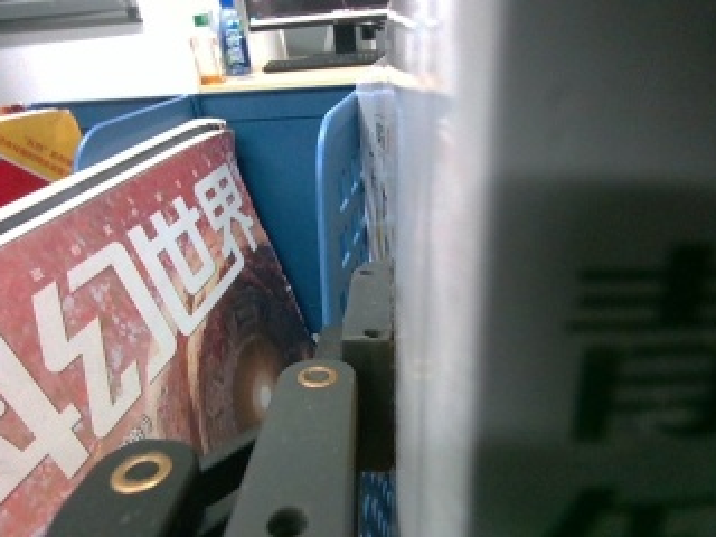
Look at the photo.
Could you tell me how far apart the point at (117, 198) and the point at (215, 437) really are?
A: 3 inches B: 11 inches C: 6 inches D: 21 inches
Answer:
A
So is the point at (117, 198) further from the camera than 10 inches, would you say?
A: Yes B: No
Answer:
B
How far away from the viewer does the point at (215, 437) sit?
A: 4 inches B: 7 inches C: 11 inches D: 17 inches
Answer:
B
how far apart the point at (70, 59) and the point at (269, 240)
A: 56 inches B: 36 inches
Answer:
A
Of the point at (70, 59) and the point at (202, 397), which one is farther from the camera?
A: the point at (202, 397) B: the point at (70, 59)
Answer:
B
What's the distance to the point at (269, 240) from the camera position?
A: 18 inches B: 10 inches
Answer:
B
